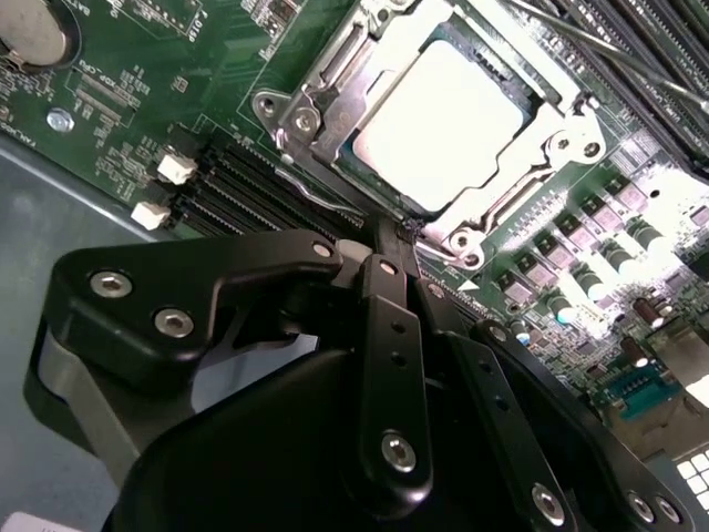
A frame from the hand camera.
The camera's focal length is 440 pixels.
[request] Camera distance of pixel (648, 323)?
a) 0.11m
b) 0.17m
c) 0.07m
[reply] b
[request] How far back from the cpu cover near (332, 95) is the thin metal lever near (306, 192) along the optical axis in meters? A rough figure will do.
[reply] 0.02m
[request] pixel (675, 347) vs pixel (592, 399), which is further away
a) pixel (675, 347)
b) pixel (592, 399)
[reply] b
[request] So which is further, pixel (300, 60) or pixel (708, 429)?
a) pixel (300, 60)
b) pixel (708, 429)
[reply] b
